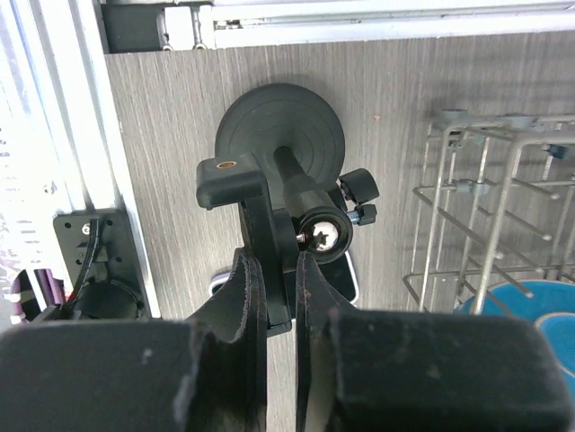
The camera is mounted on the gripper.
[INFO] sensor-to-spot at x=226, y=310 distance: 86 millimetres
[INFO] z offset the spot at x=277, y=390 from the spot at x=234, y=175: 310 millimetres
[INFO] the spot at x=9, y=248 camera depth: 350 millimetres
